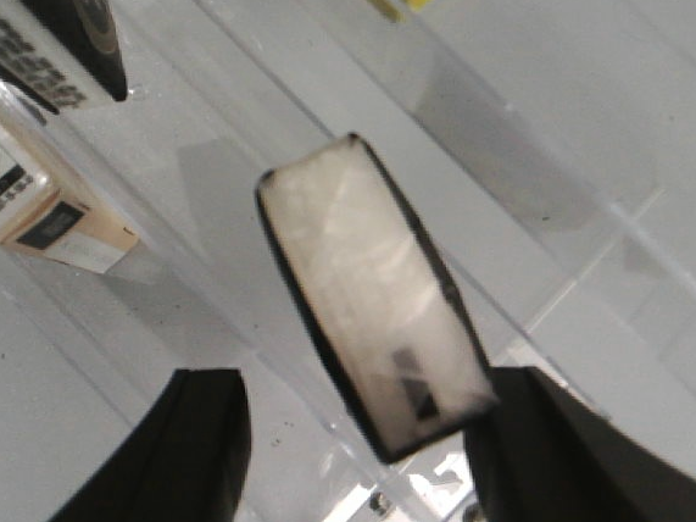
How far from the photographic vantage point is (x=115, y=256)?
23.9 cm

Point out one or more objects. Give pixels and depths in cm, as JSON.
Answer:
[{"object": "small carton", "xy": [18, 192], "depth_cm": 16.4}, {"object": "tissue", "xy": [366, 309], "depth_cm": 10.5}]

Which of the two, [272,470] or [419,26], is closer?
[272,470]

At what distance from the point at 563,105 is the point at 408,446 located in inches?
8.64

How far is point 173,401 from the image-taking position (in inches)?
4.01

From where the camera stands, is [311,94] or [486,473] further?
[311,94]

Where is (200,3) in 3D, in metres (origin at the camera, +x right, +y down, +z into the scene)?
(-0.065, -0.114, 0.265)

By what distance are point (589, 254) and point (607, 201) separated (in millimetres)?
26

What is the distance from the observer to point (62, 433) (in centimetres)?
23.9

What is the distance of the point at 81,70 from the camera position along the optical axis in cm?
14.5

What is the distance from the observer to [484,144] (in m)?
0.270

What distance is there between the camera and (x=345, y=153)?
109 mm

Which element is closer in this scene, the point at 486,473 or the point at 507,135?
the point at 486,473

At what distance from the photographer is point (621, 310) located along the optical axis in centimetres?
26.7

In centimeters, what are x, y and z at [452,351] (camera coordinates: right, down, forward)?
(1.8, 1.6, 10.6)

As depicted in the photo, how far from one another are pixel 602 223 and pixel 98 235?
0.210m

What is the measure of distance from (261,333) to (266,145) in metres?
0.081

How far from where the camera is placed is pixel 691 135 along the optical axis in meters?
0.281
